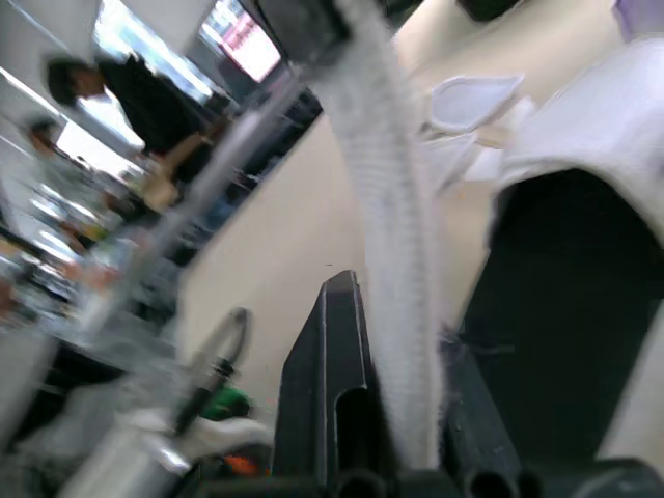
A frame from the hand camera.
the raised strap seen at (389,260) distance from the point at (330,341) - 0.018 m
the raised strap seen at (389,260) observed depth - 0.064 m
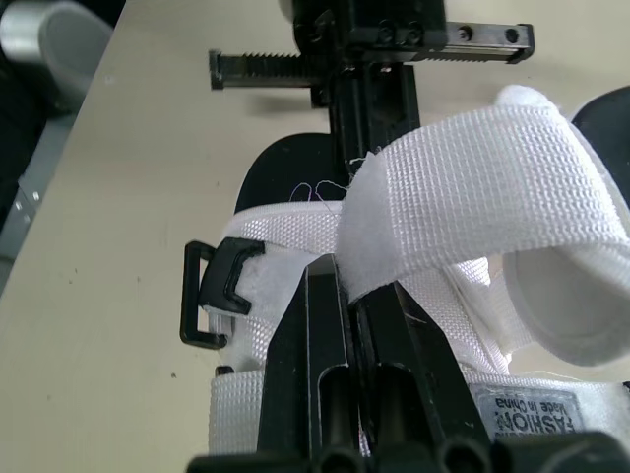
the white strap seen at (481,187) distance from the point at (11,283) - 0.186 m
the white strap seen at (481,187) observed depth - 0.064 m
